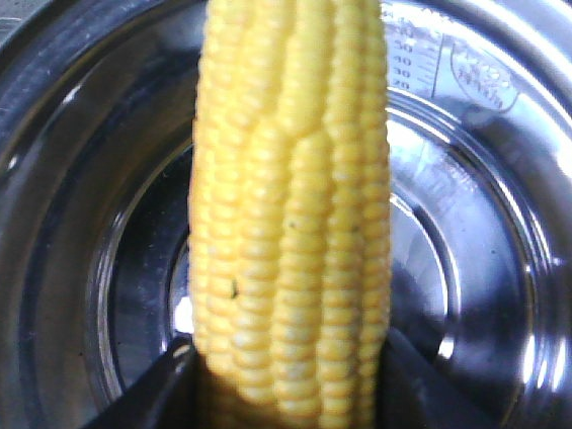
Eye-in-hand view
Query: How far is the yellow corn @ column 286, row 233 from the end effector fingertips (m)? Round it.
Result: 0.04 meters
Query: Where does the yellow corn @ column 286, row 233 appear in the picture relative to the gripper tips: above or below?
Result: above
